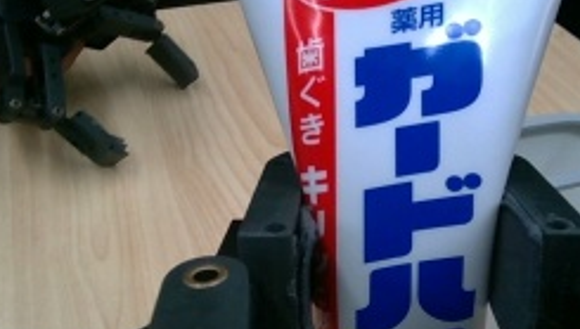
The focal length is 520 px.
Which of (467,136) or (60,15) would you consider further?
(60,15)

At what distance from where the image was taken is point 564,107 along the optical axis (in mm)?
417

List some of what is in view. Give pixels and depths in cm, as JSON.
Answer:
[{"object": "white toothpaste tube", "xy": [408, 162], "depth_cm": 7.5}]

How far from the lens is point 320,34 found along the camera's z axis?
6.9 centimetres

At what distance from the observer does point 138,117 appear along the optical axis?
39.1cm

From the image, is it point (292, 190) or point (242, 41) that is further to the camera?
point (242, 41)

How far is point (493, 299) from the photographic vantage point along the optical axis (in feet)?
0.280

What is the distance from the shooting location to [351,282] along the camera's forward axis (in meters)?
0.084

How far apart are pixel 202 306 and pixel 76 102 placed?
372 millimetres

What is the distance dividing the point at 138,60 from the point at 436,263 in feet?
1.325

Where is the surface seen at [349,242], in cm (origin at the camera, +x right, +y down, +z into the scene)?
(1.0, 1.2, 8.1)

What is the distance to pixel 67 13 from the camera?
12.54 inches

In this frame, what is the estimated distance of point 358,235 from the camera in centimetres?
8.0

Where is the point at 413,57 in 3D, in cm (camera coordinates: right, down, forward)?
(1.7, -1.5, 6.9)

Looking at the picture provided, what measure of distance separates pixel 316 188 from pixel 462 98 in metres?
0.026

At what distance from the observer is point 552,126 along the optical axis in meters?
0.221

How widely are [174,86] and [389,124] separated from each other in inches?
14.36

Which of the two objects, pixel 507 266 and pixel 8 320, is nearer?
pixel 507 266
